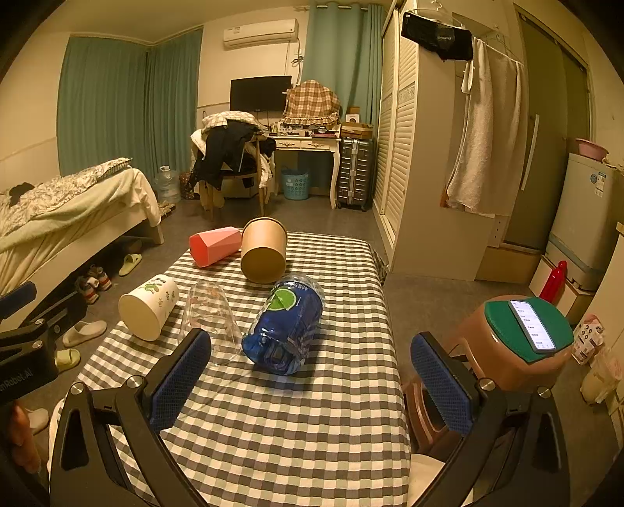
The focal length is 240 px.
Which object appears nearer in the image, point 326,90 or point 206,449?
point 206,449

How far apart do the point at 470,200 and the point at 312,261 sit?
1.063 m

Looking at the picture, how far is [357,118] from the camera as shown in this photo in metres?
2.215

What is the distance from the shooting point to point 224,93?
2.269m

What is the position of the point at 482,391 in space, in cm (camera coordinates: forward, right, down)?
(5.7, 5.8, 4.4)

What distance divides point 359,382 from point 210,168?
67.18 inches

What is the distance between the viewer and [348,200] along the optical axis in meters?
2.329

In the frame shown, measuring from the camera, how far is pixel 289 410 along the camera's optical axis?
0.203 meters

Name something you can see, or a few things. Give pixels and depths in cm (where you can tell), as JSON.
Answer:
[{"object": "pink faceted cup", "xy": [215, 246], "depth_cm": 40.6}, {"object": "brown paper cup", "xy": [264, 250], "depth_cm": 36.0}, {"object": "white printed cup", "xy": [148, 311], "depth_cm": 23.7}, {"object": "phone", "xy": [529, 333]}, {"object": "blue plastic bottle-cup", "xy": [287, 324], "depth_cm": 23.1}, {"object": "clear glass", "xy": [213, 316]}]

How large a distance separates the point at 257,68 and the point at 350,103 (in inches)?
46.78

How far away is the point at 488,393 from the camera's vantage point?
0.055m

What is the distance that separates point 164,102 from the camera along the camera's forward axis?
2.380 m

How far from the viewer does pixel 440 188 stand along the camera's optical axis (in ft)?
3.561

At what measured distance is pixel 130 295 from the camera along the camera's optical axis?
230mm

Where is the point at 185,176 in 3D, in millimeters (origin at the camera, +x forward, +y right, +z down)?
(2496, -1540, -1042)

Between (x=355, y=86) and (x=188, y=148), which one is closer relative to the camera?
(x=355, y=86)

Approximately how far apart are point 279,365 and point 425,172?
1173mm

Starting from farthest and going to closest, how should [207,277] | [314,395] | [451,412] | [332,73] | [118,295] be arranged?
1. [332,73]
2. [118,295]
3. [207,277]
4. [314,395]
5. [451,412]
